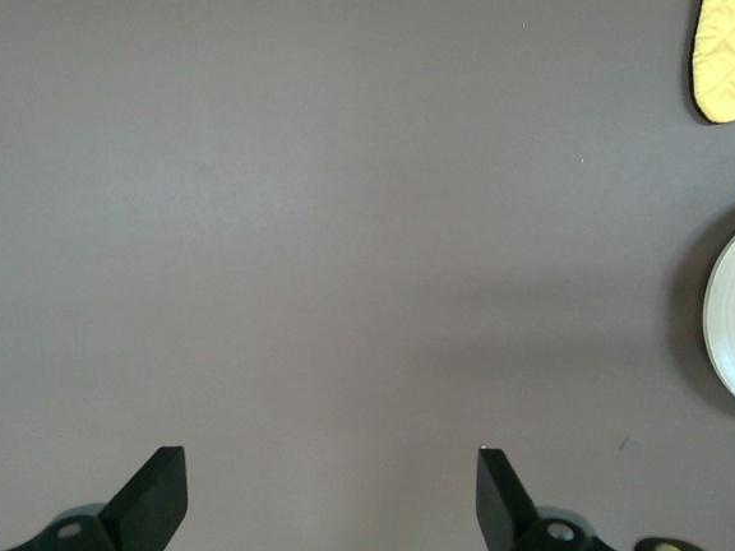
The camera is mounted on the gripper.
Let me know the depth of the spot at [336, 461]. Around 66.6 centimeters.
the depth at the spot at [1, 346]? Around 65.6 centimeters.
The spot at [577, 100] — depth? Around 61.8 centimeters.
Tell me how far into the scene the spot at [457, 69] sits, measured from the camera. Around 61.5 centimeters.
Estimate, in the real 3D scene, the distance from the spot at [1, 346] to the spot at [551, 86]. Around 79.5 centimeters.
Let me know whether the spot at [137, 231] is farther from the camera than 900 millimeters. Nope.
